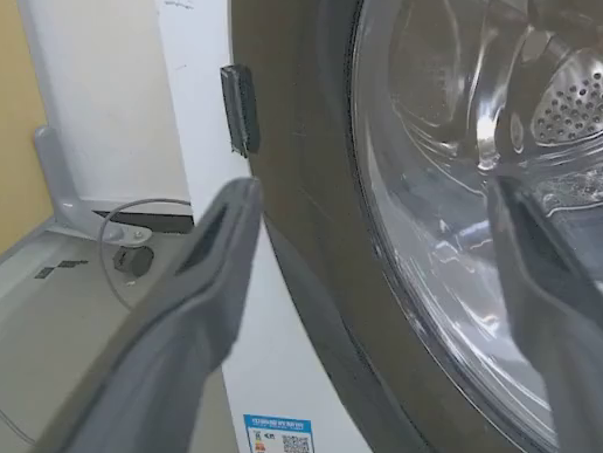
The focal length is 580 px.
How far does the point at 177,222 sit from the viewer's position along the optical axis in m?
1.152

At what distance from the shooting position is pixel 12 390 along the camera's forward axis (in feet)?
2.931

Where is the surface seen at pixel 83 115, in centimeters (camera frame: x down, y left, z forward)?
(-20.8, 40.2, 110.7)

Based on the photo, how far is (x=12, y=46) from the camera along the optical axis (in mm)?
989

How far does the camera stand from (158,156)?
112.4cm

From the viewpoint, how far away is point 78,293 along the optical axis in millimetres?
1079

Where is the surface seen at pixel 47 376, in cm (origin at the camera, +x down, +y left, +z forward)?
(21.3, 36.3, 90.7)

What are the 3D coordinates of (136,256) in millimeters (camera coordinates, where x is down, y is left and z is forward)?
(52, 294, 1093)

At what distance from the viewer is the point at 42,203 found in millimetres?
1116

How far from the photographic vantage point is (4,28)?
3.164 feet

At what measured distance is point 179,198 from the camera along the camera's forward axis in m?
1.151

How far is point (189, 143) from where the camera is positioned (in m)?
0.444
